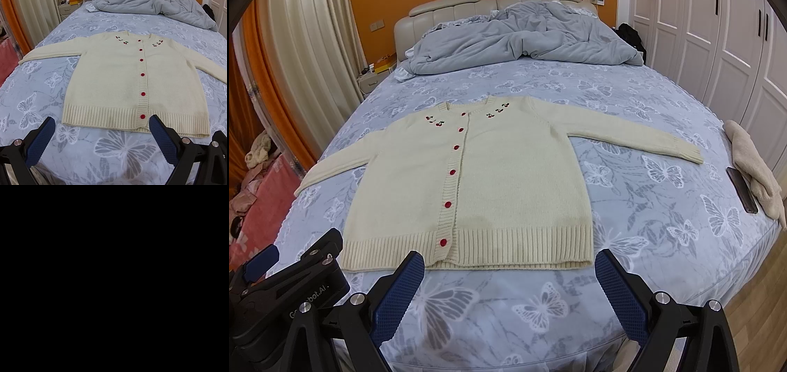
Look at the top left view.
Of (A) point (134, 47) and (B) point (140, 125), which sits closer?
(B) point (140, 125)

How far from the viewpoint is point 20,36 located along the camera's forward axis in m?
0.872

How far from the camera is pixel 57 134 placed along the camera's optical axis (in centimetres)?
28.1

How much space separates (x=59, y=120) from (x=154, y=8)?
1.140 meters

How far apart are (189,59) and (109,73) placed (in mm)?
383

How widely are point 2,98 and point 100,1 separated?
1.099 meters

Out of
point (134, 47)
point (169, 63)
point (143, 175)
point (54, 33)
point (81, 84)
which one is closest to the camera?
point (143, 175)

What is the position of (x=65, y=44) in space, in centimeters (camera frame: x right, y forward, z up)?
(-24.2, 53.5, 24.2)

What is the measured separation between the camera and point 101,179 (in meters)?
0.222

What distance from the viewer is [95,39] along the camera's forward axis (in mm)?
547

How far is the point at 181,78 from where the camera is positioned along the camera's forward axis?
1.281ft

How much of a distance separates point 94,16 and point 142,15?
41.4 centimetres

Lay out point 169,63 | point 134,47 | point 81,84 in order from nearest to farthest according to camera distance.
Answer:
point 81,84 < point 169,63 < point 134,47

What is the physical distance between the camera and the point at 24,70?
0.432 metres

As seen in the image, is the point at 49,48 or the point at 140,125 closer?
the point at 140,125

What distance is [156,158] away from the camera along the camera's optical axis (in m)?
0.249

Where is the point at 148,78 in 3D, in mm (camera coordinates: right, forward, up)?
(118, 388, 45)

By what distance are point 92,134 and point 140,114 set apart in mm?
135

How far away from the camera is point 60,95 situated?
35.6 cm

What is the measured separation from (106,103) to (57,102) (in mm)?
152

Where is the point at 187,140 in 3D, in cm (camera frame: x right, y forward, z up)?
(5.5, 7.1, -3.6)

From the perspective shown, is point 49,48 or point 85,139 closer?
point 85,139

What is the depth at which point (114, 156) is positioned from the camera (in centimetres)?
25.6
